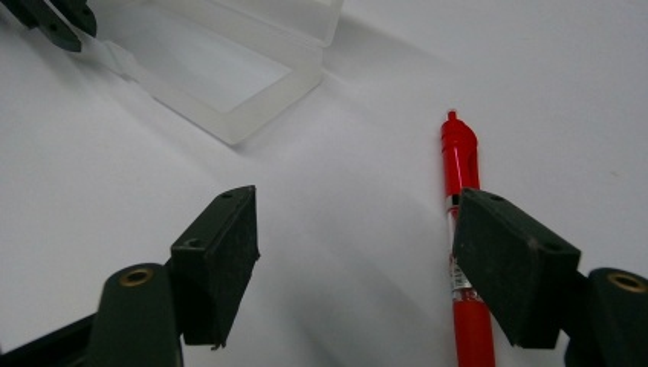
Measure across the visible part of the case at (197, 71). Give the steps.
Physical size ~ 12.6 cm
Opposite edges: (113, 71), (321, 71)
Size in the image = 321 - 113 = 208 px
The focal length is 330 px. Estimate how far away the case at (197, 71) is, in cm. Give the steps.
Depth = focal length * physical size / size in the image = 330 * 12.6 / 208 = 20.0 cm
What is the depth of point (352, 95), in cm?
18.4
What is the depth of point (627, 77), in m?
0.189
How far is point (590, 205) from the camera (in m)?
0.143
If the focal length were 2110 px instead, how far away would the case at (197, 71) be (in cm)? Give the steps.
Depth = focal length * physical size / size in the image = 2110 * 12.6 / 208 = 127.8 cm
